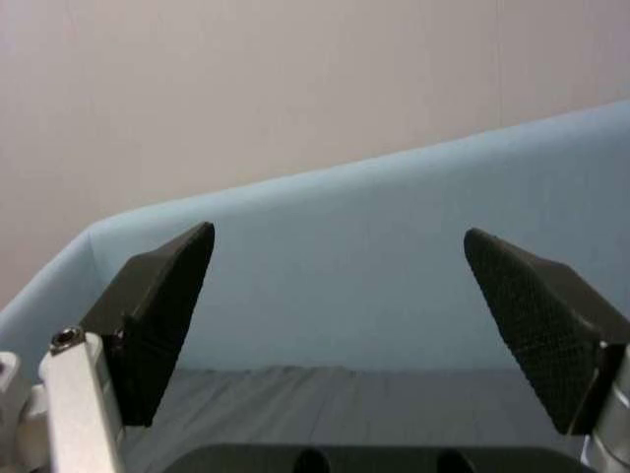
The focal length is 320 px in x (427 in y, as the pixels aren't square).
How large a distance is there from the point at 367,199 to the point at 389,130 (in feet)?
0.542

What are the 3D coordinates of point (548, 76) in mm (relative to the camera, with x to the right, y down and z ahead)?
(515, -264, 690)

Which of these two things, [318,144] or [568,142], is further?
[318,144]

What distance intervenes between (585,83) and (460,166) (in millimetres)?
304

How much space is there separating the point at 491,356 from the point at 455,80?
0.476 m

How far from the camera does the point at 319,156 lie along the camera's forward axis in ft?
2.755

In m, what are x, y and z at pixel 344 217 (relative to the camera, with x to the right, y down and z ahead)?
(0.074, -0.037, 0.747)

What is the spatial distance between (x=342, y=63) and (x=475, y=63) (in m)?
0.306

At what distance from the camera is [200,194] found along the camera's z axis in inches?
36.69

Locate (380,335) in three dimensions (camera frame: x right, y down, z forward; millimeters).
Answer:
(163, 174, 766)

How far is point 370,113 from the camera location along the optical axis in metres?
0.795

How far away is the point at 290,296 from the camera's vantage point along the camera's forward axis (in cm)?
81.5

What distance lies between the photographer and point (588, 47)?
664 millimetres

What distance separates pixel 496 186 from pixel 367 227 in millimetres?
269

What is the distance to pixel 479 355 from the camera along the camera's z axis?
711 mm

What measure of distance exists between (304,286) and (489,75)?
22.18 inches

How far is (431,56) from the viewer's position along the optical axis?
0.742 metres

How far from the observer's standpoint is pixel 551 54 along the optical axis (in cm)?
68.2

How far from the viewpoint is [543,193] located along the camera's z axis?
2.053ft
